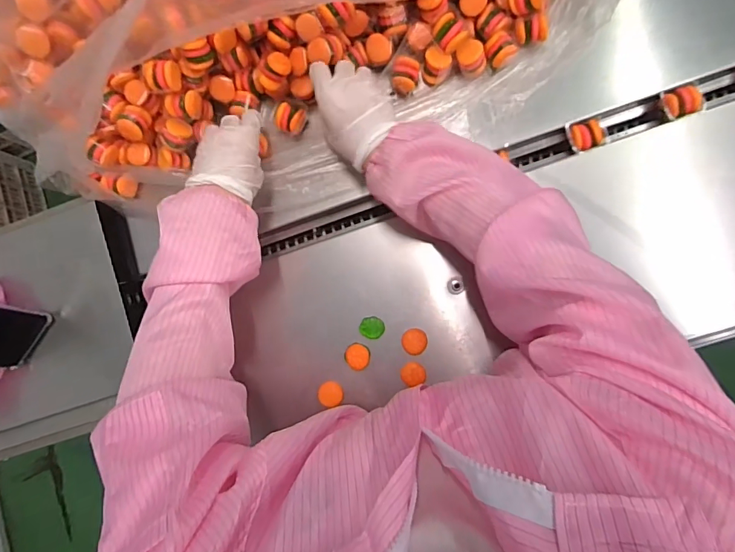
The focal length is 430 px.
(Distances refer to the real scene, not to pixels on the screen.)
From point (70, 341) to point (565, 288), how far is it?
0.59 metres

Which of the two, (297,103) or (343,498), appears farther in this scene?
(297,103)

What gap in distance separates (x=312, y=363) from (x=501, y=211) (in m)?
0.28

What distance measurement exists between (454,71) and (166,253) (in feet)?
1.20

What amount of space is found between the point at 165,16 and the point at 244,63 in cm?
8.7

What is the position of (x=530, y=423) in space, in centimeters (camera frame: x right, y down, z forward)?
(10.0, 9.1, 26.4)

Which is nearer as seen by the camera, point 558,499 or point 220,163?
point 558,499

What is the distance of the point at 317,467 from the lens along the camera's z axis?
1.003 ft

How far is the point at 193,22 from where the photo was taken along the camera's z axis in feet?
1.40

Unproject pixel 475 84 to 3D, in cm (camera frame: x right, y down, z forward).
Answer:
(12.2, -21.7, 48.6)

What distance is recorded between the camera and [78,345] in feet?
1.88

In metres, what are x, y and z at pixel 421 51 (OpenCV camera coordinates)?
(0.060, -0.248, 0.473)

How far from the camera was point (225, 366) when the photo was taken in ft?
1.38

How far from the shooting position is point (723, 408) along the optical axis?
0.25m

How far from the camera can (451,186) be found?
0.39 m

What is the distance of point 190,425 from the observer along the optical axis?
1.092 feet

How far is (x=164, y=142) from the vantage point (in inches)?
19.36

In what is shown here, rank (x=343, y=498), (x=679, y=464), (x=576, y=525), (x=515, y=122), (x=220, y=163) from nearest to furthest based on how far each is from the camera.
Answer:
(x=576, y=525) < (x=679, y=464) < (x=343, y=498) < (x=220, y=163) < (x=515, y=122)

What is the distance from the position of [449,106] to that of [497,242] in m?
0.20

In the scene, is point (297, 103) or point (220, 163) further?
point (297, 103)

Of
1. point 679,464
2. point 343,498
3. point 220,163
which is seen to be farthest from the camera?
point 220,163

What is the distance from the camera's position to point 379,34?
47.3 centimetres

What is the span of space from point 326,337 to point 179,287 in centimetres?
18.5
